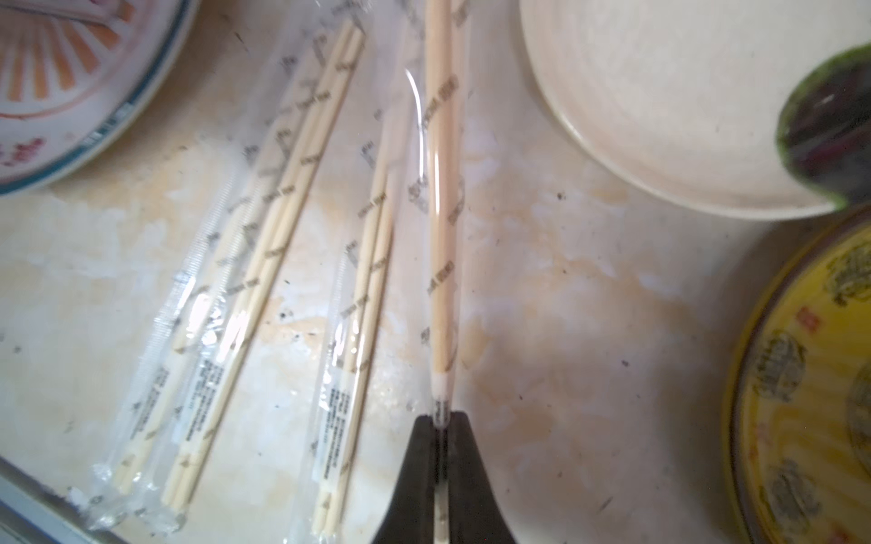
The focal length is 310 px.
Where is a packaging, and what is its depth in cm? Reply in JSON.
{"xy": [146, 473], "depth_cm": 12.9}
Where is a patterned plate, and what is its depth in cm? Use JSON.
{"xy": [83, 74], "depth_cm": 13.2}
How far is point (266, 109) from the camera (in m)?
0.130
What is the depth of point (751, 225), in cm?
11.5
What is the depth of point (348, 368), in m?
0.125
